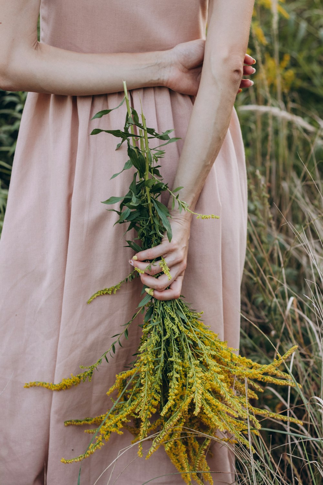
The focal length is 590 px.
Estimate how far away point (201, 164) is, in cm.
95.0
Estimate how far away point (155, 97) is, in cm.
100.2
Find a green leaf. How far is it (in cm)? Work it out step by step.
Pixel: (163, 217)
Edges: (154, 199), (170, 241)
Size in pixels = sqrt((170 - 154)^2 + (241 - 199)^2) = 45 px
True size ≈ 6.8 cm
Distance = focal length * true size / size in pixels = 590 * 6.8 / 45 = 89.2 cm
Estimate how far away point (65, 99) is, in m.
0.993
